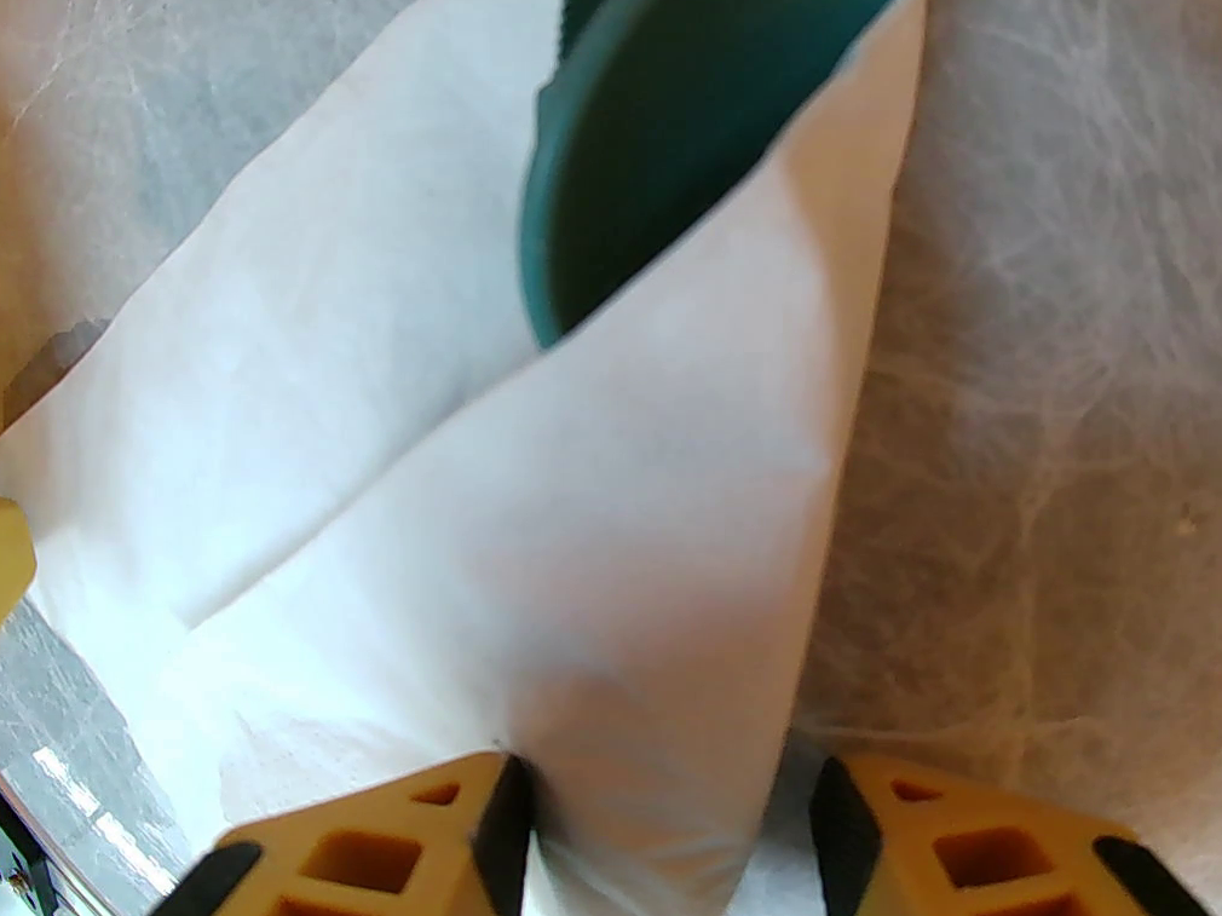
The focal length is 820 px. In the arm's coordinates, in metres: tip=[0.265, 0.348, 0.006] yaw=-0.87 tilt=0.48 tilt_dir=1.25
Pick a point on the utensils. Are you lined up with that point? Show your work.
Utensils: at (696, 92)
Spot straight below the gripper: (678, 765)
Offset right in the picture ≈ 0.006 m
Offset up in the picture ≈ 0.072 m
Picture right, in the arm's axes = (cos(yaw), sin(yaw)) = (cos(-0.87), sin(-0.87)) = (0.645, -0.764)
Picture up, in the arm's axes = (-sin(yaw), cos(yaw)) = (0.764, 0.645)
Move = offset right × picture right + offset up × picture up = 0.006 × (0.645, -0.764) + 0.072 × (0.764, 0.645) = (0.059, 0.042) m
Target = tip + move = (0.265, 0.348) + (0.059, 0.042) = (0.324, 0.390) m
Length of the move = √(0.059² + 0.042²) = 0.072 m
Lined up (within 0.02 m)? 0.072 ≥ 0.02, so no
